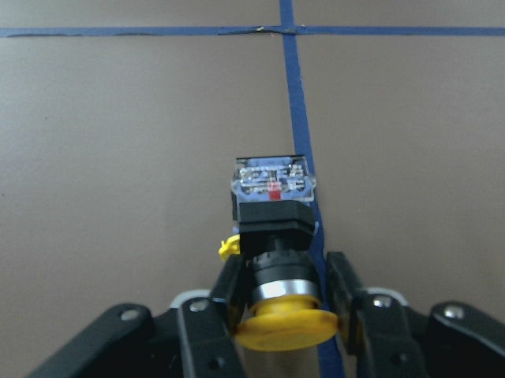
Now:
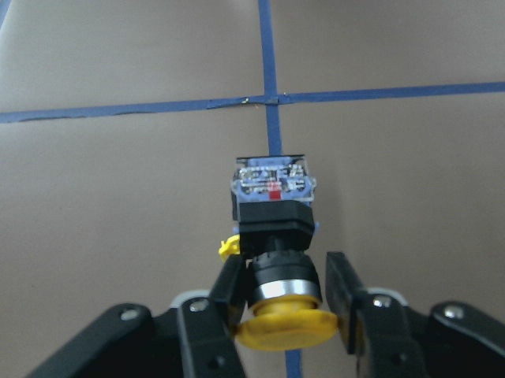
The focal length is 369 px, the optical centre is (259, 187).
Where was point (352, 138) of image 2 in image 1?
[376, 69]
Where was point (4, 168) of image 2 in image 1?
out of view
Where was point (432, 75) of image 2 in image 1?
[458, 17]
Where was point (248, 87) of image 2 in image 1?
[264, 17]
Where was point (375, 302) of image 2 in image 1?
on the gripper
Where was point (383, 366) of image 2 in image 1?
on the gripper
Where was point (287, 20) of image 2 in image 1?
out of view
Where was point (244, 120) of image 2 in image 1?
[258, 47]
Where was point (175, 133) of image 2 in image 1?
[182, 55]
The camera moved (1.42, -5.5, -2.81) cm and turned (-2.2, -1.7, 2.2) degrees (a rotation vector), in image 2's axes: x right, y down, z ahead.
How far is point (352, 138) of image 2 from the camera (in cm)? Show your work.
Match in image 1: (376, 69)
Lens distortion: small
Corrected for the turn = (376, 69) rotated by (2.2, 1.7, -2.2) degrees = (385, 47)
Parallax in y = 47 - 138 = -91 px
Pixels from centre = 47 - 187 = -140 px
Depth = (focal length × move down - pixels from centre × move ahead) / parallax = (369 × (-5.5) - (-140) × (-2.81)) / (-91) = (-2029.5 - 393.4) / (-91) = -2422.9 / (-91) = 26.6 cm
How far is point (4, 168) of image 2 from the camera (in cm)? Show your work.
Match in image 1: out of view, so can't triangulate
Estimated depth ≈ 25.7 cm
